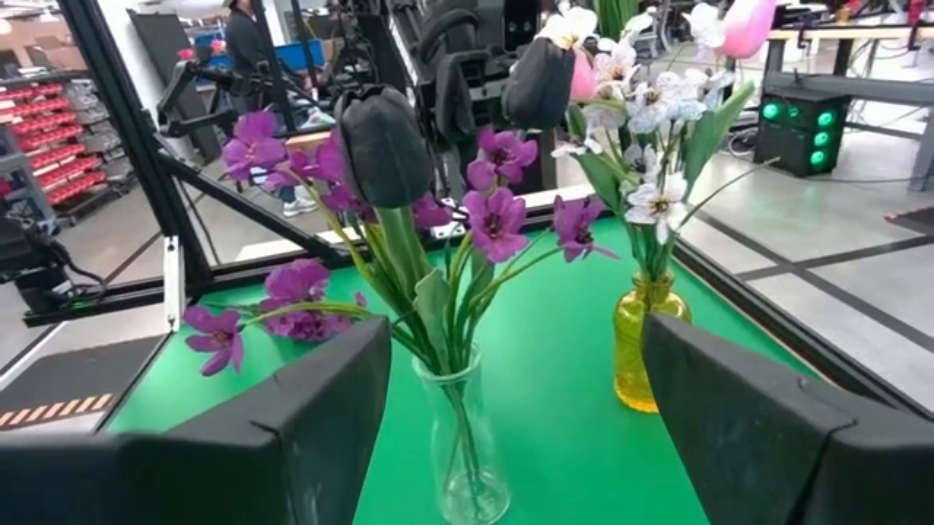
Looking through the camera, the dark bloom at (383, 146) is about 16.2cm away.
With respect to the gripper tips, the lateral displacement of the dark bloom at (383, 146) is 3.9cm to the left.
To aim directly at the dark bloom at (383, 146), the end effector must shift, in its own camera frame, up.
